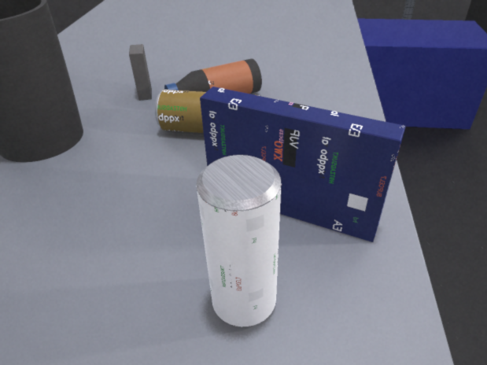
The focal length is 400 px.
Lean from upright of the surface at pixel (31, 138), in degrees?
3
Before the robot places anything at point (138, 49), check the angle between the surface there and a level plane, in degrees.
2
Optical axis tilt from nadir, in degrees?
51
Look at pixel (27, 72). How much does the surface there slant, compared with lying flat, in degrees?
88
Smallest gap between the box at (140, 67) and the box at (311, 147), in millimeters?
230
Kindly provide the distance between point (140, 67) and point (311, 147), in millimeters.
343
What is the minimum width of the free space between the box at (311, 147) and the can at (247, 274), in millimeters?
82
